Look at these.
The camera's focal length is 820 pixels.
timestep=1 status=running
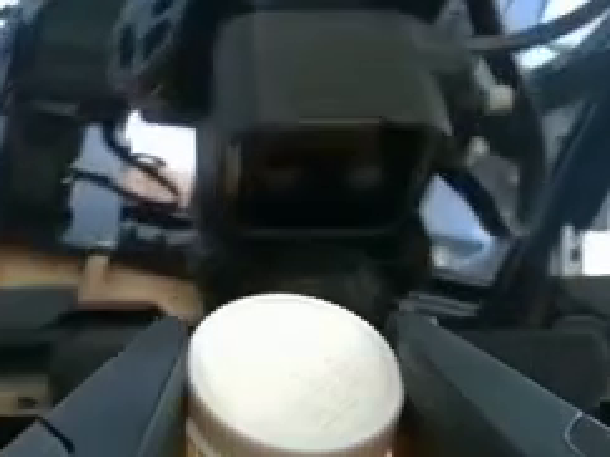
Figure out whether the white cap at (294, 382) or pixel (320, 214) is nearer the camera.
The white cap at (294, 382) is closer to the camera.

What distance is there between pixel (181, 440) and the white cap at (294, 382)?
~1.4 centimetres

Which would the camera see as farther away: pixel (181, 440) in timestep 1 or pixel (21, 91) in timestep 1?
Pixel (21, 91) in timestep 1 is deeper.

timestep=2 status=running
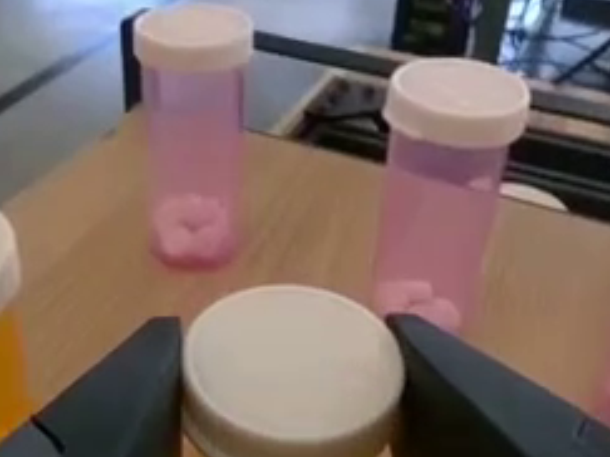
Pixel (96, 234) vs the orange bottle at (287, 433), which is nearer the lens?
The closer one is the orange bottle at (287, 433).

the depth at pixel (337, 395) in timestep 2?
I'd estimate 9.0 centimetres.

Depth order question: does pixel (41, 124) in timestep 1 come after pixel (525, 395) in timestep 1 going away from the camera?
yes

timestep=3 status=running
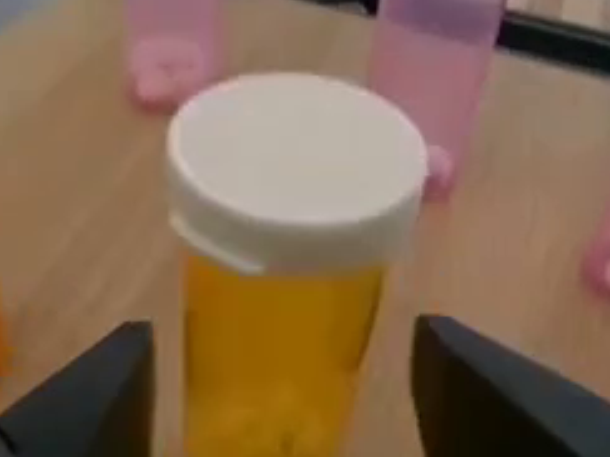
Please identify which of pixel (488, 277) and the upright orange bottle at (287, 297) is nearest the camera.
The upright orange bottle at (287, 297) is closer to the camera.

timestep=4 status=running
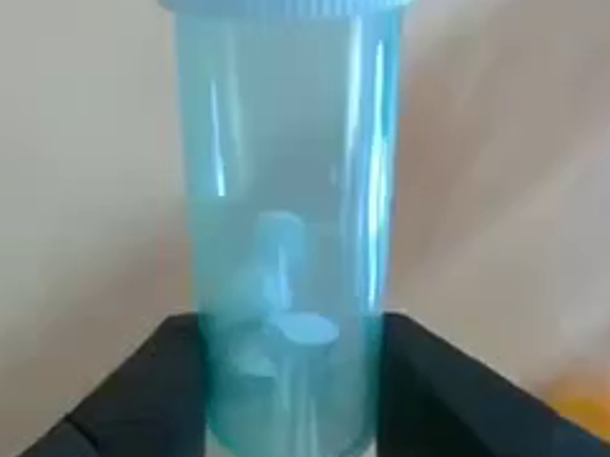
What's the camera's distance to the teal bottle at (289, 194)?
It's 8.4 centimetres away.

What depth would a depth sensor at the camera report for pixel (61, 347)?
Roughly 14.9 centimetres.

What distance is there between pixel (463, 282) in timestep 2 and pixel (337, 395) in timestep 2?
Just about 9.9 centimetres.

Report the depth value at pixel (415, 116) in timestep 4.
Roughly 19.3 centimetres from the viewpoint.

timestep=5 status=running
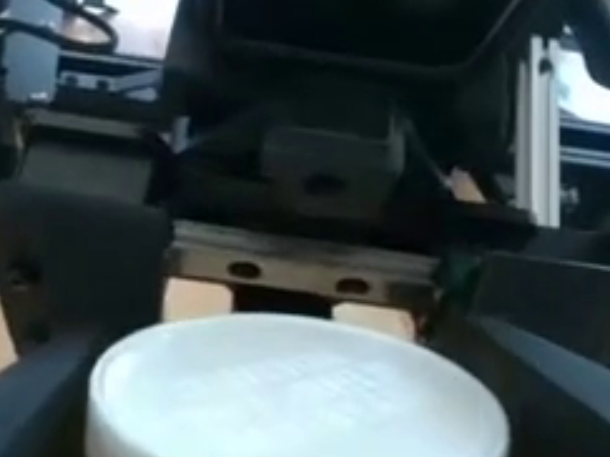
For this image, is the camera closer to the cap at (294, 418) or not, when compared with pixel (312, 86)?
yes

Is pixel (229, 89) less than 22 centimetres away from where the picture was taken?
yes

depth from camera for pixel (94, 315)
I'd estimate 13.0 centimetres.

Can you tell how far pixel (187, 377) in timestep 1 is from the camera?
Estimated at 9.0 centimetres.

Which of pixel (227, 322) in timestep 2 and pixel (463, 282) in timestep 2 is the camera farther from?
Pixel (463, 282) in timestep 2 is further.

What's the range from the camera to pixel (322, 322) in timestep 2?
The camera is 9.9 centimetres from pixel (322, 322) in timestep 2.

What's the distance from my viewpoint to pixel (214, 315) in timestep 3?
The camera is 8.5 centimetres from pixel (214, 315) in timestep 3.

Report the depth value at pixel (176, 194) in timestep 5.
Depth: 13.3 centimetres.

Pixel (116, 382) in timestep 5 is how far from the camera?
8.2 centimetres.

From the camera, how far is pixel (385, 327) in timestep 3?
Looks like 14.7 centimetres.

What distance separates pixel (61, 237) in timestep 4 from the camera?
That's 14.9 centimetres.

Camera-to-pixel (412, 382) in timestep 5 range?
I'd say 8.9 centimetres.

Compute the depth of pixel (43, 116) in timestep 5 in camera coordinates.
Roughly 12.9 centimetres.

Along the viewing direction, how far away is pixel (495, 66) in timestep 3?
I'd say 22.1 centimetres.

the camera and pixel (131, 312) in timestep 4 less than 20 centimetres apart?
yes

